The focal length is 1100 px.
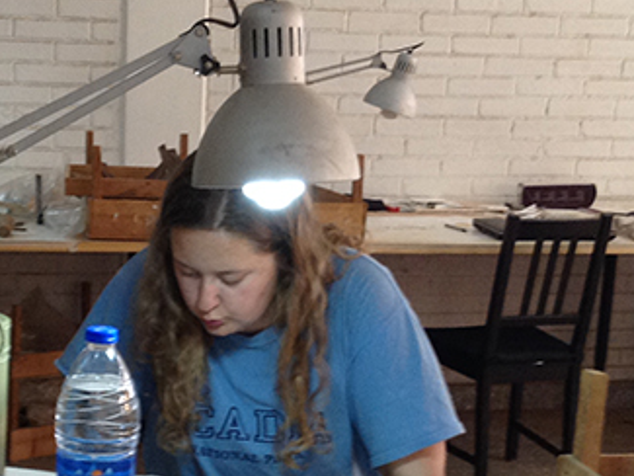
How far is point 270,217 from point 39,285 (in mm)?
2632

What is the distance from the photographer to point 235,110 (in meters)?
1.08

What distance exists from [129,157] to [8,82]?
531mm

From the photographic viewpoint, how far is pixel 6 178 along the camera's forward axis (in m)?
4.16

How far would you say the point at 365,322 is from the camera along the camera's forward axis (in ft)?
6.06

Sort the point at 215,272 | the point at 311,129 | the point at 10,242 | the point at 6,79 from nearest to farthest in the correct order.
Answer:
the point at 311,129, the point at 215,272, the point at 10,242, the point at 6,79

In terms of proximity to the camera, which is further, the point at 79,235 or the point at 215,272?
the point at 79,235

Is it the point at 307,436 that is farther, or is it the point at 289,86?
the point at 307,436

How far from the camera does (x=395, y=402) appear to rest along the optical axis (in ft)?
5.89

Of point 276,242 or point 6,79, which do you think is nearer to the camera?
point 276,242

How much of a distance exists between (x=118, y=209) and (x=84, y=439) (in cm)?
212

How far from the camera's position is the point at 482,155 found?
4613mm

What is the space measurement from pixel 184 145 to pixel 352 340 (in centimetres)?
194

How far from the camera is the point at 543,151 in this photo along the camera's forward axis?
15.4 feet

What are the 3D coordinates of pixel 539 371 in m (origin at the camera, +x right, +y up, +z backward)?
(0.70, -0.42, -3.56)

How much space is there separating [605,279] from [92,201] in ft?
7.02

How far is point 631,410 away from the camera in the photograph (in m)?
4.85

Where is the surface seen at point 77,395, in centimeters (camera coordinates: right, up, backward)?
(-32, -21, -146)

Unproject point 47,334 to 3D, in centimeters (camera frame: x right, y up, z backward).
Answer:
(-98, -35, -394)

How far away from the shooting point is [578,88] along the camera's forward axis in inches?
184

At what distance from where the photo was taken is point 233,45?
431 centimetres

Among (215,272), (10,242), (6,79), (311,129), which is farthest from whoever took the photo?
(6,79)

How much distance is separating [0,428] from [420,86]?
3347mm
